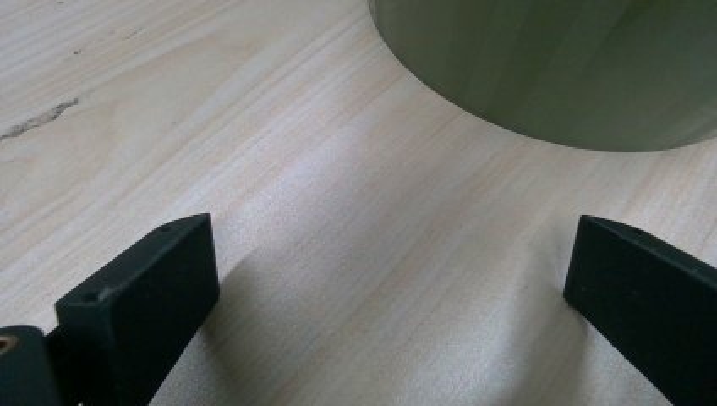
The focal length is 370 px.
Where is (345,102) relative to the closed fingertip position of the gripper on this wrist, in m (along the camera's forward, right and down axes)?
(0.013, -0.014, -0.042)

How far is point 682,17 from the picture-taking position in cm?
7.4

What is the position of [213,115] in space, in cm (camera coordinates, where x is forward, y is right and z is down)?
(12.4, -4.9, -3.0)

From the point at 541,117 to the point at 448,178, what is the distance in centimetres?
3.3

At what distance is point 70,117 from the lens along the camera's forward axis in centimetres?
12.4

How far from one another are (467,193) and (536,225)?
0.022 meters

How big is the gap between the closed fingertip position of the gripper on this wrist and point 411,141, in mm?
29

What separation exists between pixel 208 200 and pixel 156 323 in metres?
0.053

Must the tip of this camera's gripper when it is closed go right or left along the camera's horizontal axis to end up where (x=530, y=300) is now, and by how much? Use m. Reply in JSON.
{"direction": "right", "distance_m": 0.036}

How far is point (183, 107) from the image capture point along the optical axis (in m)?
0.126

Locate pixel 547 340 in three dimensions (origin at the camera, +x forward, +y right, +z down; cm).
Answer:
(9.2, 4.8, 3.5)

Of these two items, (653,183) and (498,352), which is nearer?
(498,352)

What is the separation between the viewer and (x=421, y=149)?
118 mm

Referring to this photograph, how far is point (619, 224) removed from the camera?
79 millimetres

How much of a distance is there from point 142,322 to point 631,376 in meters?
0.108

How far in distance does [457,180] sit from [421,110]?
2.9 centimetres

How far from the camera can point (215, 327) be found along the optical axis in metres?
0.094

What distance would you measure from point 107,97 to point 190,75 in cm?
2.9

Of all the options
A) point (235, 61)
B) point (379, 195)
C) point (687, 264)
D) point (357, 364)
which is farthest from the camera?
point (235, 61)

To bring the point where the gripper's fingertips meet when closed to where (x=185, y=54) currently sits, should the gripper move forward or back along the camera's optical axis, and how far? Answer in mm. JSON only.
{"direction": "forward", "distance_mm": 24}

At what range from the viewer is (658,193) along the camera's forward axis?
11.1 cm

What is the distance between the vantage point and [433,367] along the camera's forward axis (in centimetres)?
8.9

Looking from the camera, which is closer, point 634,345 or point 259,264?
point 634,345

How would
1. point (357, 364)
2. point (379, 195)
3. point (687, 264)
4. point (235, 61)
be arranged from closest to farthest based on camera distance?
point (687, 264) < point (357, 364) < point (379, 195) < point (235, 61)

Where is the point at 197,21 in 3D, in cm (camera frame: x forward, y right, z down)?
(14.6, -6.5, -7.3)

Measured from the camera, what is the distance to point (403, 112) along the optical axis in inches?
4.91

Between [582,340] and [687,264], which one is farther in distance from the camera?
[582,340]
